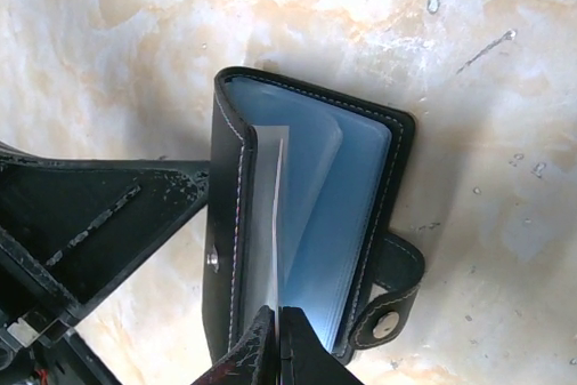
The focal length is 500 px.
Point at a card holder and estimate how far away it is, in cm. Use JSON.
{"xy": [341, 257], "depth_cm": 16.3}
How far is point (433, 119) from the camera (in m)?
0.15
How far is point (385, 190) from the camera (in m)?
0.16
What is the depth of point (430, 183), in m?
0.16
